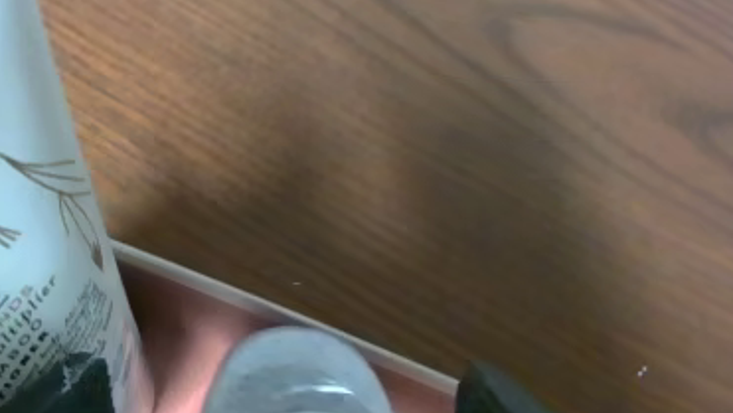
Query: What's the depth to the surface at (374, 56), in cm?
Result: 29.7 cm.
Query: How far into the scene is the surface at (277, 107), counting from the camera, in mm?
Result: 275 mm.
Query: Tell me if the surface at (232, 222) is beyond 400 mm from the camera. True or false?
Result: False.
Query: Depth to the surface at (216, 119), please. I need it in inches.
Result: 10.4 in.
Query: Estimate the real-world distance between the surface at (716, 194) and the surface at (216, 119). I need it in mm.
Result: 237 mm.
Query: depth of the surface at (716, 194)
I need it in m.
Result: 0.327 m.
